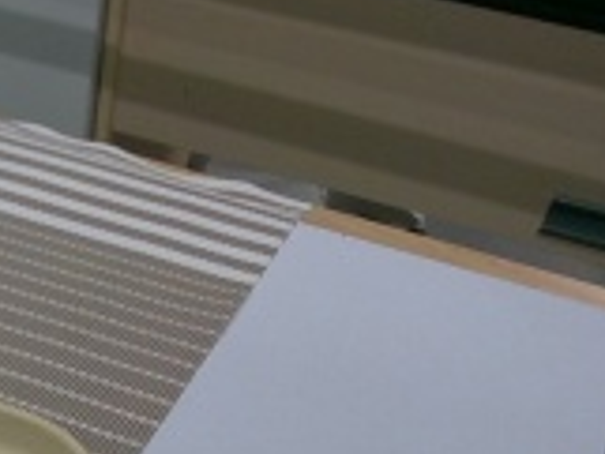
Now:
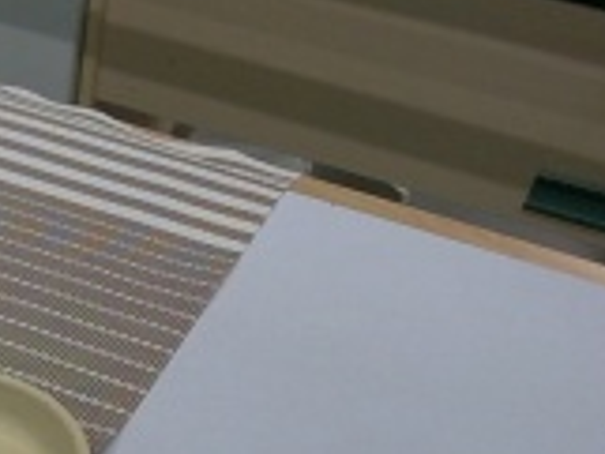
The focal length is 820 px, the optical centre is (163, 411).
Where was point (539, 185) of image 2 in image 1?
[555, 209]
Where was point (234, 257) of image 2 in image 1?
[247, 289]
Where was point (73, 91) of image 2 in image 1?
[90, 123]
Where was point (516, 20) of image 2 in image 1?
[528, 48]
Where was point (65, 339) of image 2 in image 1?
[80, 372]
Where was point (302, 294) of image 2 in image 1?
[314, 325]
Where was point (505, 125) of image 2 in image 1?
[519, 151]
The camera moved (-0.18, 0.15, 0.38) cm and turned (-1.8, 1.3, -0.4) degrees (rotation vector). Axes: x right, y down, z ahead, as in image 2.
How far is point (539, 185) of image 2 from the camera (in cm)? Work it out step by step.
Match in image 1: (555, 209)
Lens distortion: small
Corrected for the turn = (555, 209) rotated by (1.8, -1.3, 0.4) degrees = (537, 186)
Disparity in x = 537 - 539 = -2 px, too small to triangulate
Depth ~ 131.3 cm
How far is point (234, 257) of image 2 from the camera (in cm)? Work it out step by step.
Match in image 1: (247, 289)
Lens distortion: small
Corrected for the turn = (247, 289) rotated by (1.8, -1.3, 0.4) degrees = (230, 263)
Disparity in y = 263 - 257 = 6 px, too small to triangulate
Depth ~ 33.1 cm
